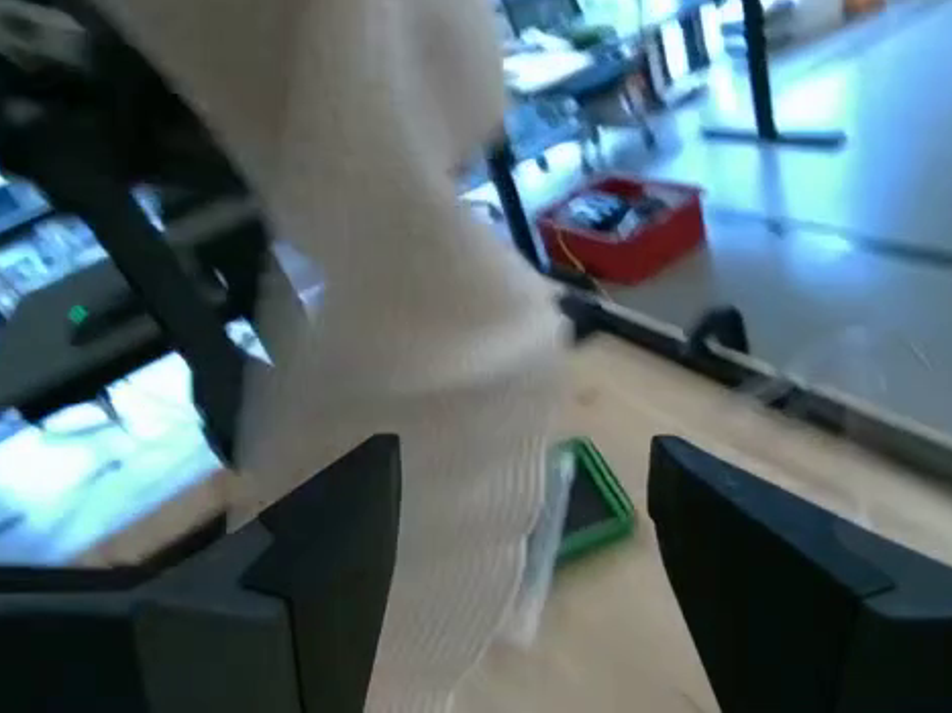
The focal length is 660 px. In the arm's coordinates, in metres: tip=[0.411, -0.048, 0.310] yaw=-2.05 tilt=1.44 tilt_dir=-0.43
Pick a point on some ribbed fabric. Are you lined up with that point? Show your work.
Ribbed fabric: at (335, 72)
Going straight down, the gripper lands: below the picture
Offset right in the picture: about -0.016 m
Offset up in the picture: about 0.053 m
Picture right, in the arm's axes = (cos(yaw), sin(yaw)) = (cos(-2.05), sin(-2.05)) = (-0.461, -0.887)
Picture up, in the arm's axes = (-sin(yaw), cos(yaw)) = (0.887, -0.461)
Move = offset right * picture right + offset up * picture up = -0.016 * (-0.461, -0.887) + 0.053 * (0.887, -0.461) = (0.054, -0.010) m
New position = tip + move = (0.411, -0.048) + (0.054, -0.010) = (0.465, -0.058) m
Distance to move = sqrt(0.054^2 + (-0.010)^2) = 0.055 m
Lined up (within 0.02 m)? 0.055 >= 0.02, so no
